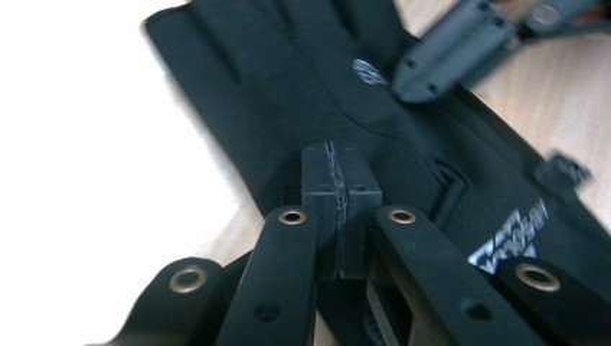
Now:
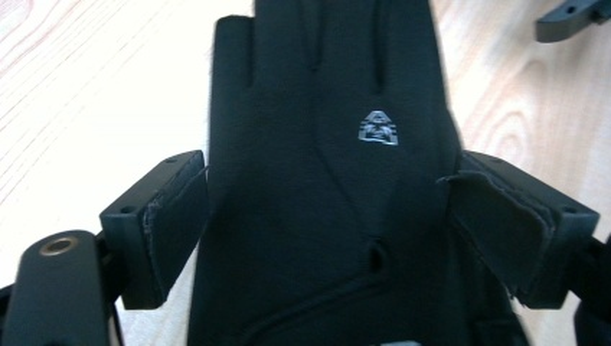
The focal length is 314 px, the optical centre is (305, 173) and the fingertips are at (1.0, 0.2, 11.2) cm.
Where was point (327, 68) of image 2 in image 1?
[302, 32]
